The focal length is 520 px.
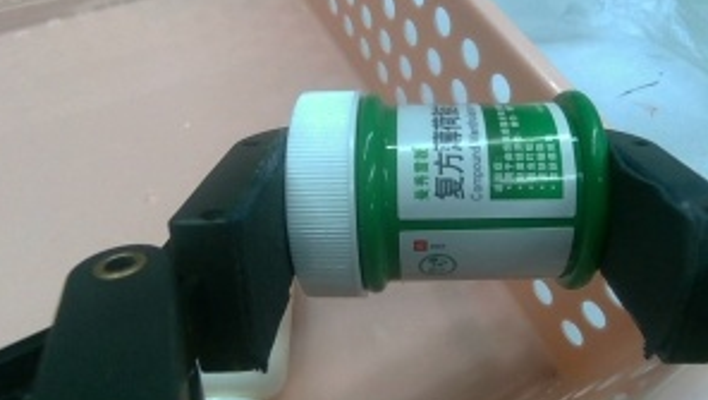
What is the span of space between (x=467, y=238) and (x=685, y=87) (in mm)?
211

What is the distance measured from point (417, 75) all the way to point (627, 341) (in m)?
0.11

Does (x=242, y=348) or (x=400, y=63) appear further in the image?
(x=400, y=63)

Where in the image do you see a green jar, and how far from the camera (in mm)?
[470, 192], 83 mm

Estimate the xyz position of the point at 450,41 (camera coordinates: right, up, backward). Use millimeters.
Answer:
(29, 47, -154)

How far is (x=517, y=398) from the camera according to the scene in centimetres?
16.0

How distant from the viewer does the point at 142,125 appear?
0.726 ft

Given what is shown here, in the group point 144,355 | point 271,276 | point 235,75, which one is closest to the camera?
point 144,355

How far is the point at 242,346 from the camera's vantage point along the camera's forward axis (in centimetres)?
7.4

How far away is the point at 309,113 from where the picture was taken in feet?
0.30

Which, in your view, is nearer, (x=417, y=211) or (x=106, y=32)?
(x=417, y=211)

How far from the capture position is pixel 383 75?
0.21 metres

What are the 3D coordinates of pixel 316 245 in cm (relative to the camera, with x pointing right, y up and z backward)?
(-0.6, -0.7, -8.5)

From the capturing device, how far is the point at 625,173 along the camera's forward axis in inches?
3.03

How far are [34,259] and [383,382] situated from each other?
0.415 ft

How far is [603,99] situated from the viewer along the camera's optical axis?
229mm

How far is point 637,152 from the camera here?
0.266 ft

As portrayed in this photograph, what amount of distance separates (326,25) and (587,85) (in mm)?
125
